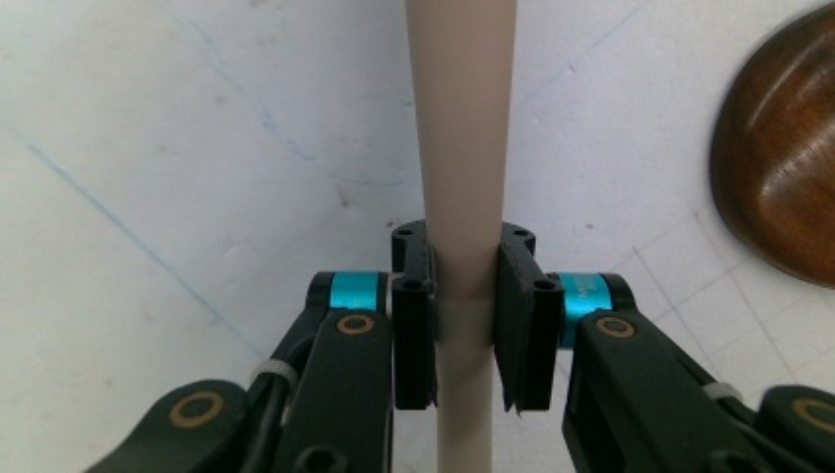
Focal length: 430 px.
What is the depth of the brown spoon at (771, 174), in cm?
11.7
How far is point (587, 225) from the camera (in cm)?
12.5
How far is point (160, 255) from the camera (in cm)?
12.4
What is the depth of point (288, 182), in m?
0.12
